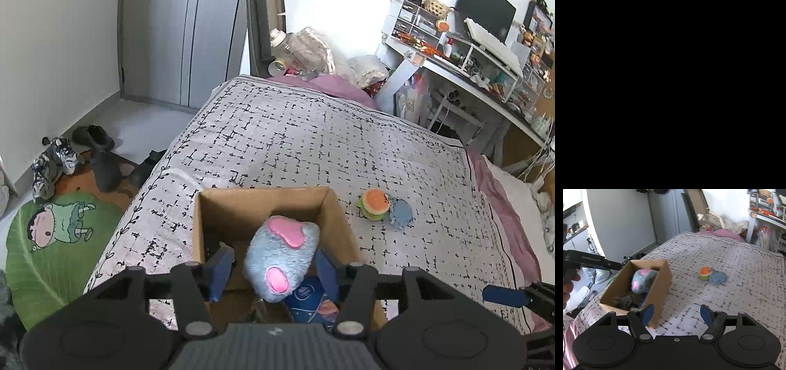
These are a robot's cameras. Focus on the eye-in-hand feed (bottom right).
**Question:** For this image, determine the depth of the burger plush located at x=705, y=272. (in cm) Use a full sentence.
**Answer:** The distance from the camera to the burger plush located at x=705, y=272 is 36.3 centimeters.

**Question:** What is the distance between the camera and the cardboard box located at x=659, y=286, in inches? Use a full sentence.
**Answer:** The cardboard box located at x=659, y=286 sits 11.4 inches from the camera.

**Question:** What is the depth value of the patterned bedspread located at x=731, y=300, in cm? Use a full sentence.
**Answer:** Measured from the camera, the patterned bedspread located at x=731, y=300 is 28.6 centimeters away.

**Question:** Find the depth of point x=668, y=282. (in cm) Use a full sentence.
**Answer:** Relative to the camera, point x=668, y=282 sits at a depth of 34.9 centimeters.

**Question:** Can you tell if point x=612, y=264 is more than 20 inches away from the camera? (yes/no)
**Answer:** no

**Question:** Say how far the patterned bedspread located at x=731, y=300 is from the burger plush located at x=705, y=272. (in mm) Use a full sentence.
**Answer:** distance from the patterned bedspread located at x=731, y=300 to the burger plush located at x=705, y=272 is roughly 133 millimeters

